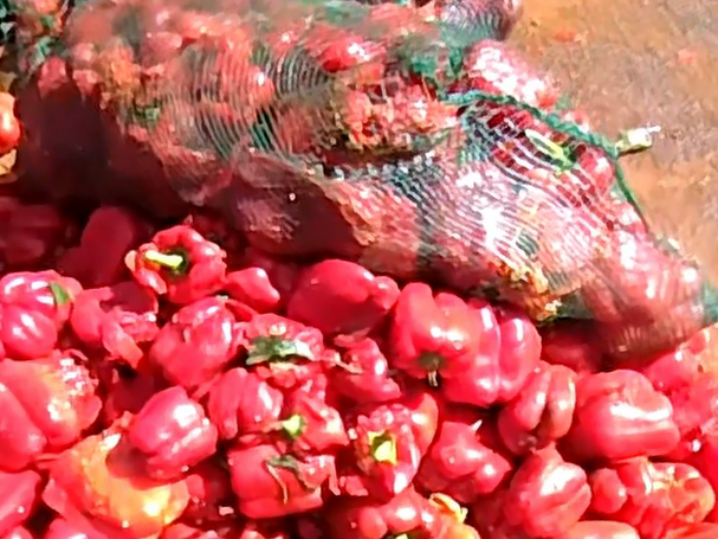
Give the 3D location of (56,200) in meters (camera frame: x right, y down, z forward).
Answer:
(-0.378, -0.085, 1.043)

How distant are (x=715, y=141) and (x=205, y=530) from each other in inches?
37.59

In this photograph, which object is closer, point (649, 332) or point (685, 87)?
point (649, 332)

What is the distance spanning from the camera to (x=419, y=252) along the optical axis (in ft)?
2.361

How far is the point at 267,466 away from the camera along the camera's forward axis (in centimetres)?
68.8

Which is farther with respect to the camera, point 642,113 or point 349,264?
point 642,113

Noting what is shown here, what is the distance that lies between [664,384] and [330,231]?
409 mm

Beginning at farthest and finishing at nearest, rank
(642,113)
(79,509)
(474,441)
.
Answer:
1. (642,113)
2. (474,441)
3. (79,509)

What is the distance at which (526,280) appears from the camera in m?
0.719

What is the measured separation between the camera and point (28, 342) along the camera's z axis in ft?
2.456

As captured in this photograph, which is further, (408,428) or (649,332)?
(649,332)

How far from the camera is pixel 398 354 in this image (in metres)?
0.703

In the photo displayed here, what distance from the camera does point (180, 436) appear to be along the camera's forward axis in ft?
2.156

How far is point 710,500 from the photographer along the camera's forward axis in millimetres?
753

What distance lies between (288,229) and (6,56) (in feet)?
3.802

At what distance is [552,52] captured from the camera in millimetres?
1442

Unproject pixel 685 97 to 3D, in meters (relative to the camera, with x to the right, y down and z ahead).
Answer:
(0.548, -0.287, 1.336)

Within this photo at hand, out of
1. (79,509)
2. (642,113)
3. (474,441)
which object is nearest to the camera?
(79,509)

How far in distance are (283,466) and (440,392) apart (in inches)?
6.64

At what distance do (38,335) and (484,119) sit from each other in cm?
45.6

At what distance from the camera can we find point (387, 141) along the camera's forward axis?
708 millimetres

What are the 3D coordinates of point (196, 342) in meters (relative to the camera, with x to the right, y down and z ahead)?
(-0.141, 0.065, 0.714)

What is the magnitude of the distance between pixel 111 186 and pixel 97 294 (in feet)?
0.478
